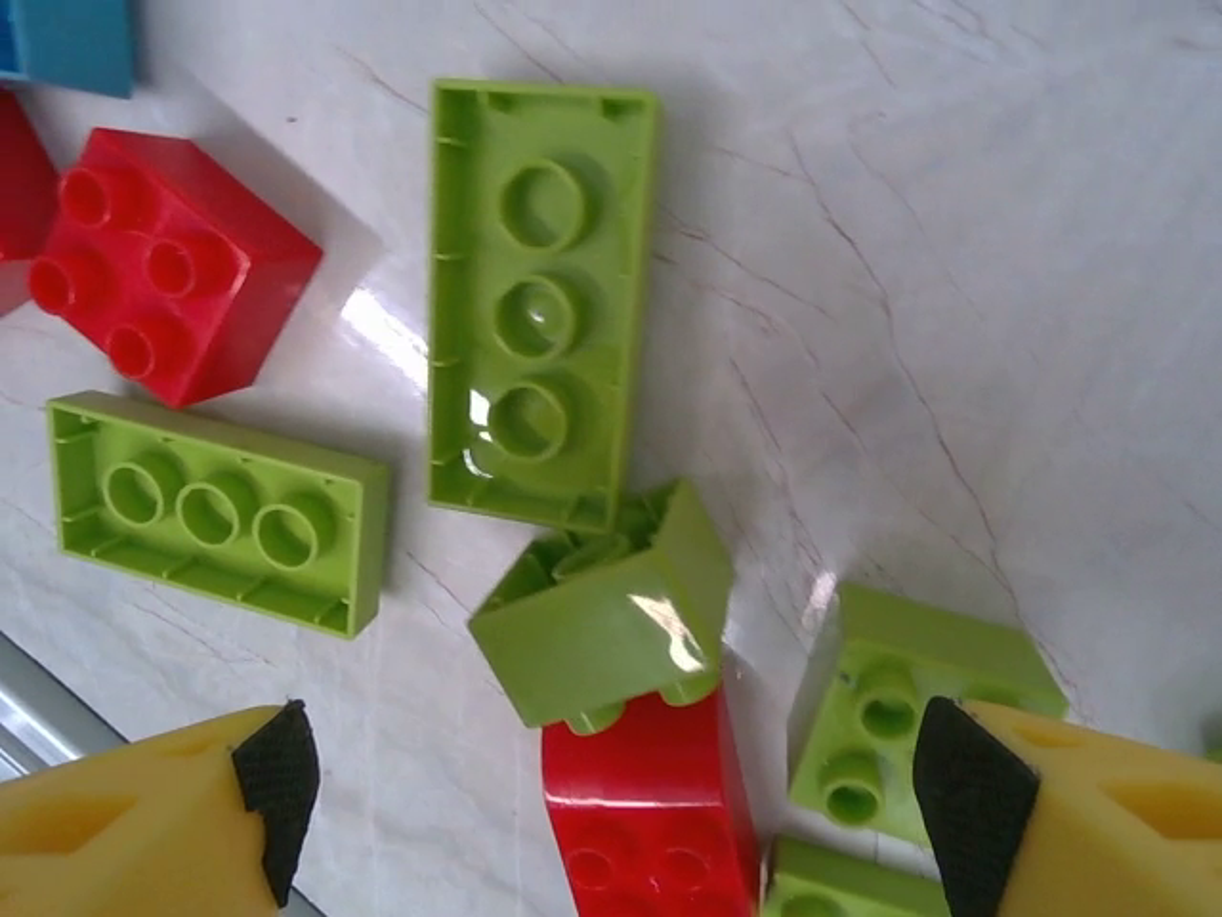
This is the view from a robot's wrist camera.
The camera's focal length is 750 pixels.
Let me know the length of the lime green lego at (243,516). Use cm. 6.4 centimetres
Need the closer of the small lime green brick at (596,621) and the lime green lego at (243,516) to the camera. the small lime green brick
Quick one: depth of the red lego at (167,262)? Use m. 0.113 metres
